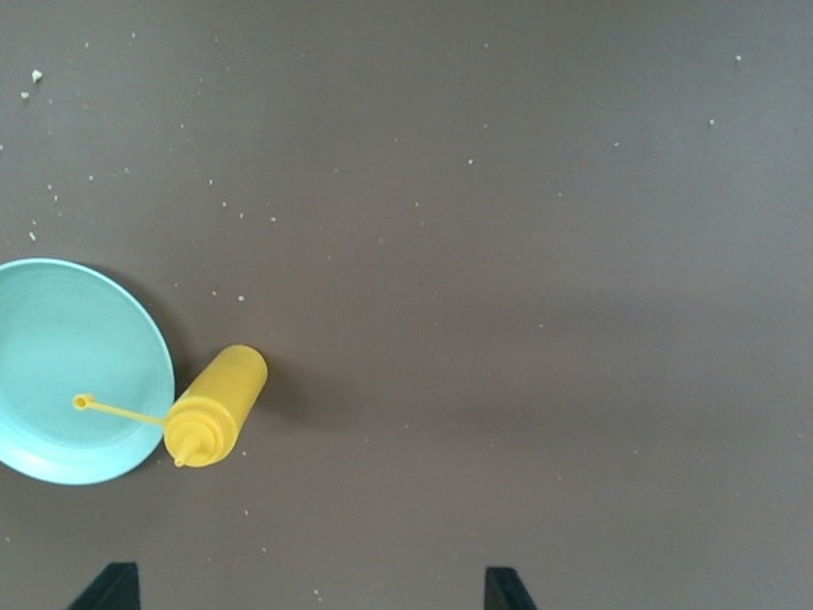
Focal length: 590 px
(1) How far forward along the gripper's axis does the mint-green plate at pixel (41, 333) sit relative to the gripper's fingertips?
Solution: Approximately 0.347 m.
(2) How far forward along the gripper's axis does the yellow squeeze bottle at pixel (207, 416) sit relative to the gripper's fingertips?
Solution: Approximately 0.208 m.
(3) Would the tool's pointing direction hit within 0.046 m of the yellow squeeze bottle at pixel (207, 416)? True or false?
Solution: False
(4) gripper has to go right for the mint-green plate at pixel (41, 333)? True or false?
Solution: False
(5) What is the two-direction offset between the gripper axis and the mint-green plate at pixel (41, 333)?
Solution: 0.257 m to the left and 0.048 m up.
